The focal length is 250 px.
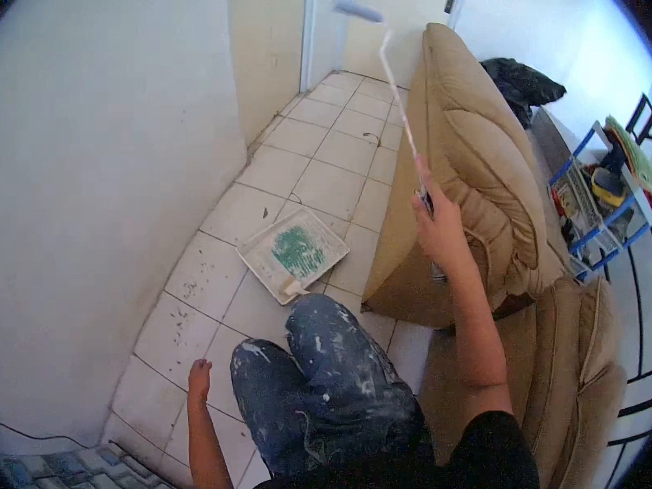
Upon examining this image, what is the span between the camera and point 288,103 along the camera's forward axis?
149.5 centimetres

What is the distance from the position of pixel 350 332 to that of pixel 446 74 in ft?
2.10

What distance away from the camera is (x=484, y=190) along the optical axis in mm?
315

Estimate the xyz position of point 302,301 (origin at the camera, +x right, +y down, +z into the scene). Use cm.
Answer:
(-5.4, 12.9, 55.7)

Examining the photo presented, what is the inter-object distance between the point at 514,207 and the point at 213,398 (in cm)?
100.8

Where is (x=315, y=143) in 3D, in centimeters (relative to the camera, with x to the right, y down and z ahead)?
(-5.3, -58.0, 135.2)

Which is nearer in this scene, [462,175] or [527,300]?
[462,175]

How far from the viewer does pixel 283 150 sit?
1.29 m

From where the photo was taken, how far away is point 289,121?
55.88 inches

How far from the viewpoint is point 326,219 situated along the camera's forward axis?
1.07 m

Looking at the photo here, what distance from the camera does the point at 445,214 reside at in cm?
30.4

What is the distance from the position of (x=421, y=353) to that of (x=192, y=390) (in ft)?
2.71

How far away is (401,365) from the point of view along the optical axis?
0.86 meters

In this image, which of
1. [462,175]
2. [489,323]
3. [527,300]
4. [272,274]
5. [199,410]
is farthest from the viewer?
[272,274]

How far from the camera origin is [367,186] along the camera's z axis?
120.8 centimetres

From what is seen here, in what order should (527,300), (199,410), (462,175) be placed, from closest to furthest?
(462,175) → (199,410) → (527,300)

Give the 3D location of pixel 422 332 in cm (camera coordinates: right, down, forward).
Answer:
(38.8, 35.1, 90.7)

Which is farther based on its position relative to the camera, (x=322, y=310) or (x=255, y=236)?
(x=255, y=236)

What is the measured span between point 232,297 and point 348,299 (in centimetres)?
43.8

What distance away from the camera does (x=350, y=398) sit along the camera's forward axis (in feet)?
1.40

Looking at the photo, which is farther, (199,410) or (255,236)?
(255,236)

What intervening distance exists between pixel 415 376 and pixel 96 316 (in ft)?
4.14

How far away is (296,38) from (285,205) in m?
1.17
